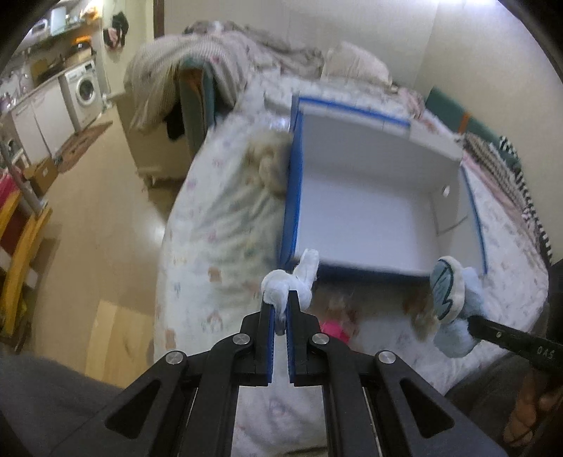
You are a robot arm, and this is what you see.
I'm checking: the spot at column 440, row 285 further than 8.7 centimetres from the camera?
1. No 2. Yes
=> 2.
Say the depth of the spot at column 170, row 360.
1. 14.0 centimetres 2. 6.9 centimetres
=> 2.
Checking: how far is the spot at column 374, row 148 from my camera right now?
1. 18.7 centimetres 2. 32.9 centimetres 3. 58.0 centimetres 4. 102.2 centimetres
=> 2.
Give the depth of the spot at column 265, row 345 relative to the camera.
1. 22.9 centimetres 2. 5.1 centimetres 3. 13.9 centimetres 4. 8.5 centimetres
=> 4.
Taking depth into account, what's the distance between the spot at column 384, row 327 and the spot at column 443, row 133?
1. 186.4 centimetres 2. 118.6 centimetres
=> 2.
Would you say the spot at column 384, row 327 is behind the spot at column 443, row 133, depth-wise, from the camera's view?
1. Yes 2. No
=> 2.
